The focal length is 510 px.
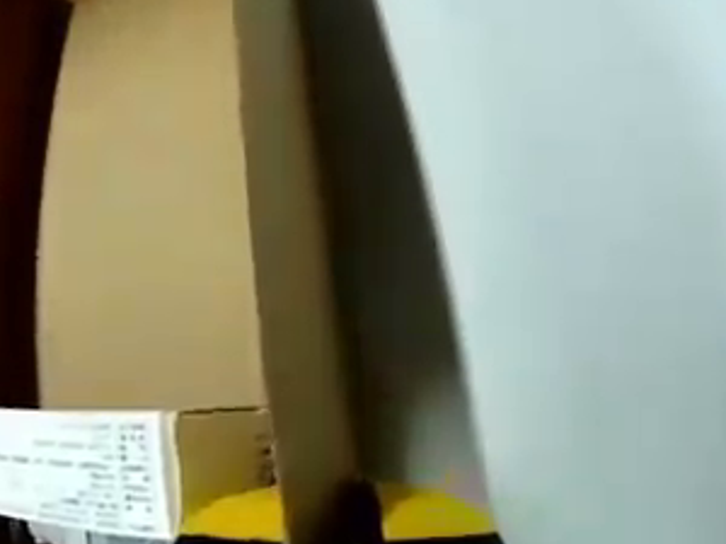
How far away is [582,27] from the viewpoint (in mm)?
172

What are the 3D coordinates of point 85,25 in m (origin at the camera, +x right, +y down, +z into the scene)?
(-0.145, -0.131, 0.220)

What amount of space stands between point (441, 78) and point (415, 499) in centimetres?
14.2

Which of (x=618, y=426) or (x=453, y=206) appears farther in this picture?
(x=453, y=206)

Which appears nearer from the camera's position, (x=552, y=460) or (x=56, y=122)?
(x=552, y=460)

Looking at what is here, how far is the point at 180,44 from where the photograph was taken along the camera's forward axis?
7.92 inches

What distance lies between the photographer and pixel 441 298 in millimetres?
158

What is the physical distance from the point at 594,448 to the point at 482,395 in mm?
40

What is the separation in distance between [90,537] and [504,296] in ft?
0.493

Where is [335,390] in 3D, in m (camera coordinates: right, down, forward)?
(-0.007, 0.029, 0.124)

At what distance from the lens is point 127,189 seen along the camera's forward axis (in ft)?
0.612

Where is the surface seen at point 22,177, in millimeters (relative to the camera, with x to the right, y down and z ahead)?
(-158, -44, 198)

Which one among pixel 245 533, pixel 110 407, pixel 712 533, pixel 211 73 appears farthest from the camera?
pixel 211 73

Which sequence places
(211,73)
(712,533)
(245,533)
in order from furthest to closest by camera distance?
(211,73) > (712,533) > (245,533)

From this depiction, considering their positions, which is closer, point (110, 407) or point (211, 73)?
point (110, 407)

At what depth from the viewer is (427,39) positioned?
0.181 m

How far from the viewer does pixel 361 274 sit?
16.4cm

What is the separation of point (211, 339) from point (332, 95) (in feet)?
0.322

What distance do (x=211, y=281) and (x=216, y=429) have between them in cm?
7.2

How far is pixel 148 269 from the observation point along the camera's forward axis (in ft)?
0.577

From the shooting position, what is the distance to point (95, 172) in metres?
0.192

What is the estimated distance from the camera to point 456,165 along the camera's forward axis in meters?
0.167
